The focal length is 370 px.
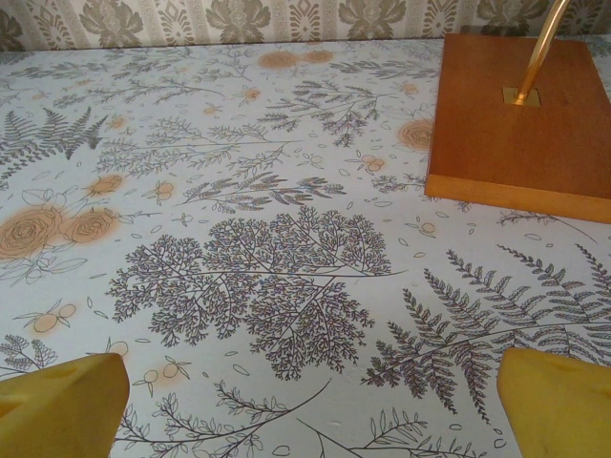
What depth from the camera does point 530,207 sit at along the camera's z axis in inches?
8.84

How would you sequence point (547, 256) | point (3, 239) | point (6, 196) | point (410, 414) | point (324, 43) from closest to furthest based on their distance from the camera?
1. point (410, 414)
2. point (547, 256)
3. point (3, 239)
4. point (6, 196)
5. point (324, 43)

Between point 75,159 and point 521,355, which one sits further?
point 75,159

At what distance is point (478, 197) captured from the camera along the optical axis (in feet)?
0.756

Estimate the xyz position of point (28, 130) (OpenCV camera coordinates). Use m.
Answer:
(-0.240, -0.084, 0.315)

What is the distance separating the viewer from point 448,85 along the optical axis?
0.981 ft

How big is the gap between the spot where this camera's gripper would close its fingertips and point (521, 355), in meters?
0.049

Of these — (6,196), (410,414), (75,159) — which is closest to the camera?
(410,414)

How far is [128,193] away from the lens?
0.257m

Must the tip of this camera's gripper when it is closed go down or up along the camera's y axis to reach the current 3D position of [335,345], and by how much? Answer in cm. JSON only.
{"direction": "down", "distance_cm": 2.0}

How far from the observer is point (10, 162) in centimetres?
28.7

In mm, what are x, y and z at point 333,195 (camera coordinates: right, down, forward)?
(17, -22, 245)

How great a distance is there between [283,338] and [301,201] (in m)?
0.094

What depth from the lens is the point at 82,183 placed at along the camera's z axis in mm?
265

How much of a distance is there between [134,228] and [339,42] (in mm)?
294

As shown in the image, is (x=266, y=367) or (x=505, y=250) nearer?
(x=266, y=367)

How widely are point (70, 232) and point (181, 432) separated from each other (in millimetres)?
151

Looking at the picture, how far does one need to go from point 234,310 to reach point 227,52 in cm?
30.7

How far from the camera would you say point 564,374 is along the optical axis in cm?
7.4

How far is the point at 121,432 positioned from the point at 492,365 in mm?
165

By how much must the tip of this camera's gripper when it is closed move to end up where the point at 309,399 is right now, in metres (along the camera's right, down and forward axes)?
(-0.001, 0.039, 0.069)

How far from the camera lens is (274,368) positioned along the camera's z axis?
0.564 feet

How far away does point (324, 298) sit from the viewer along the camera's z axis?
0.640 ft

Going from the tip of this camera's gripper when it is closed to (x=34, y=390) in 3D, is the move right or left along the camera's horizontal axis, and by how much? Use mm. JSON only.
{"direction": "left", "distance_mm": 54}

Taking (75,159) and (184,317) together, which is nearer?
(184,317)

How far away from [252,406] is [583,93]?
1.041 ft

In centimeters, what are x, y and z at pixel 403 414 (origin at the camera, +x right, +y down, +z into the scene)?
(4.0, 7.9, 15.6)
